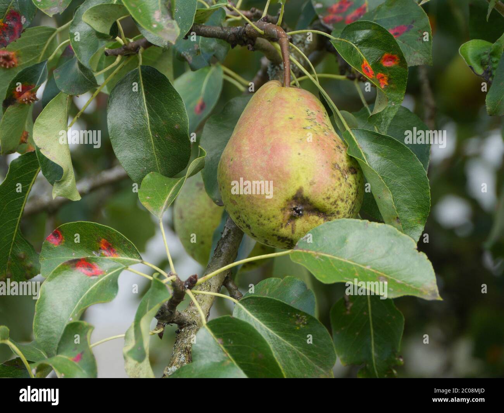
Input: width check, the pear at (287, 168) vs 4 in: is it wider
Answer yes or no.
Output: No.
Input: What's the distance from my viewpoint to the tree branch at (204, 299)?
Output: 17.6 in.
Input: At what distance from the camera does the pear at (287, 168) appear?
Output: 15.7 in.
